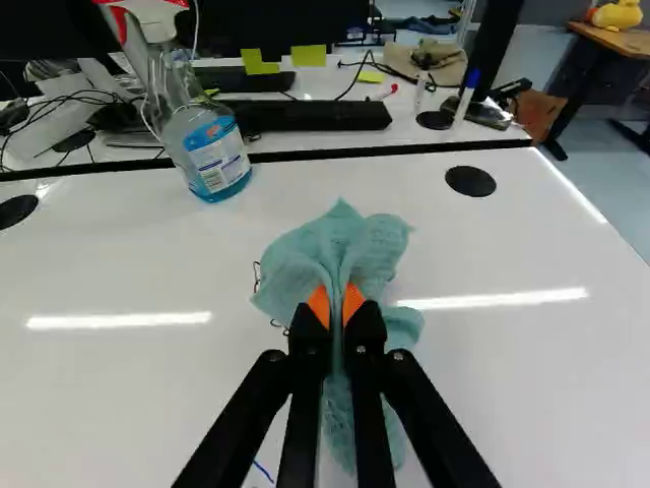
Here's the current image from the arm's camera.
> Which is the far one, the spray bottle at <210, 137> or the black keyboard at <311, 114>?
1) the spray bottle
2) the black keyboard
2)
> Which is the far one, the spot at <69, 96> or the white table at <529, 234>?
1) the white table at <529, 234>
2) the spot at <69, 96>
2)
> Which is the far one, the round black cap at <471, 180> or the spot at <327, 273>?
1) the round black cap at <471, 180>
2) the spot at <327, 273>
1)
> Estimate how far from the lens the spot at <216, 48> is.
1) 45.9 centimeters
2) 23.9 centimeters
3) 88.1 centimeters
1)
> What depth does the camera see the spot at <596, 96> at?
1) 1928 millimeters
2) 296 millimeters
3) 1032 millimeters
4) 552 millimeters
1)
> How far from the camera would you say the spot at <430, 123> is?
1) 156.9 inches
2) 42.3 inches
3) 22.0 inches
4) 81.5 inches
3)
